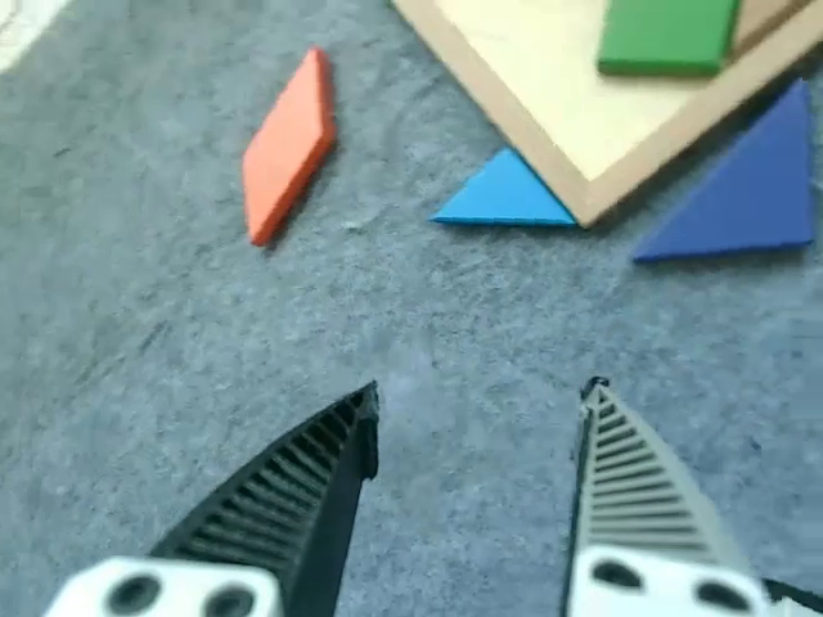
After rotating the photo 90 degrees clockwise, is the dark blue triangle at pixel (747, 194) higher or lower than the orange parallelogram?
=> lower
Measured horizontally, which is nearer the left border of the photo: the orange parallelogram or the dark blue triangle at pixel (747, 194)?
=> the orange parallelogram
